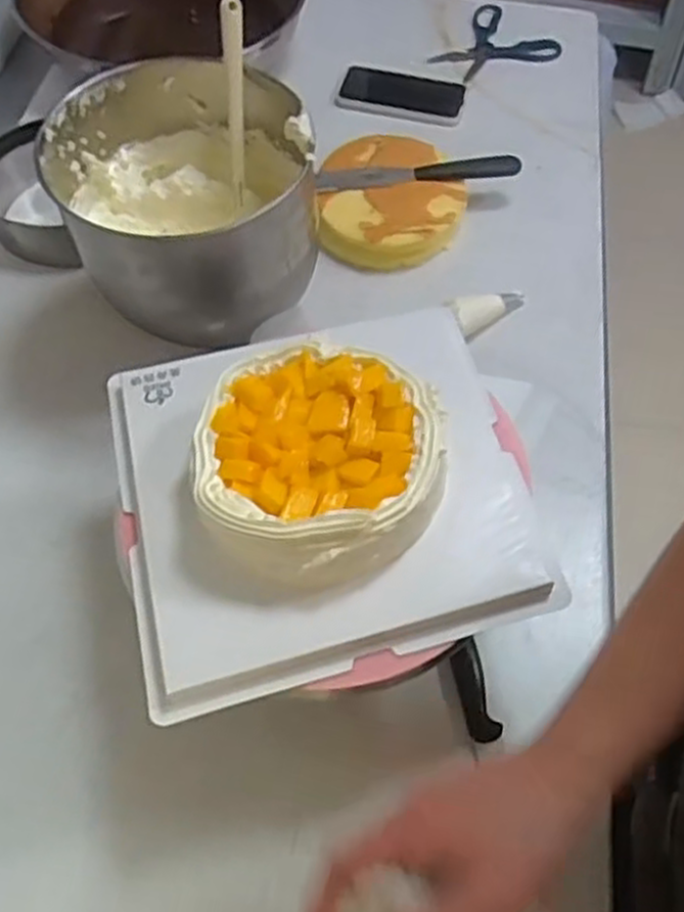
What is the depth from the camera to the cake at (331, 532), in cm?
55.2
